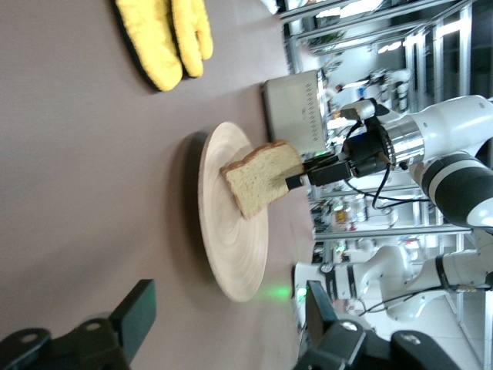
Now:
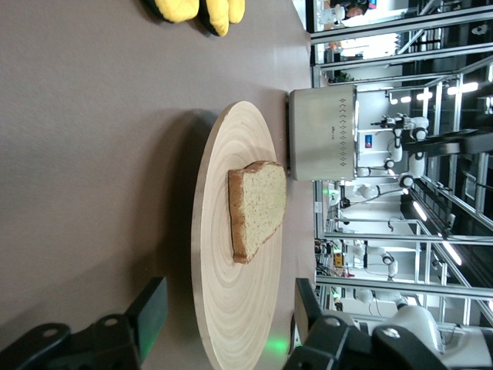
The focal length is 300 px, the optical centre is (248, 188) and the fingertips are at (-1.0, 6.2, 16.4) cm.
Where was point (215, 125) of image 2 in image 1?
[204, 147]
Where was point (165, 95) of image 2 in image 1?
[169, 135]
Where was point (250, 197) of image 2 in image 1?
[242, 182]
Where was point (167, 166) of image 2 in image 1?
[179, 177]
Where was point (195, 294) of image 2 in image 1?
[207, 254]
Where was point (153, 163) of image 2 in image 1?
[171, 178]
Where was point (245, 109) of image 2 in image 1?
[223, 127]
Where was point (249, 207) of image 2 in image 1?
[241, 188]
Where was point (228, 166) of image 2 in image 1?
[218, 166]
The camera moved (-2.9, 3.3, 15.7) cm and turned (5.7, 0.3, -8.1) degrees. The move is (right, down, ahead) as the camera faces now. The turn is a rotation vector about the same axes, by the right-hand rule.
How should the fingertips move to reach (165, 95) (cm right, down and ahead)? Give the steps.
In image 1: (169, 135)
Lens distortion: small
Corrected for the turn = (169, 135) rotated by (-5.7, -0.3, 8.1) degrees = (175, 155)
Disparity in y = 155 - 95 = 60 px
Pixels from centre = 155 - 188 = -33 px
Depth = (focal length * move down - pixels from centre * move ahead) / disparity = (300 * 3.3 - (-33) * 15.7) / 60 = (990 - (-518.1)) / 60 = 1508.1 / 60 = 25.1 cm
Right of the camera: about -7.1 cm
Down from the camera: about -7.9 cm
From the fingertips = (right, down, depth) - fingertips = (-7.1, -7.9, 25.1) - (-1.0, 6.2, 16.4) = (-6.1, -14.1, 8.7) cm
If I closed now, would that point be between the fingertips? no
